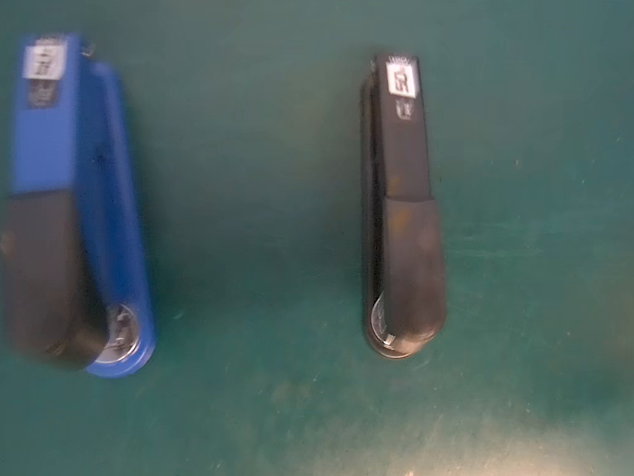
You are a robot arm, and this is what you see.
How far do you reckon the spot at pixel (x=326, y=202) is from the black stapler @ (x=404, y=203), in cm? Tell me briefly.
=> About 6.6 centimetres, straight-line.
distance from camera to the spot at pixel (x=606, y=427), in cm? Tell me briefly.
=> Maybe 21.6 centimetres.
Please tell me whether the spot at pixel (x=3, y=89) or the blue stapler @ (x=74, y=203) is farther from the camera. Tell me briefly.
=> The spot at pixel (x=3, y=89) sits farther back.
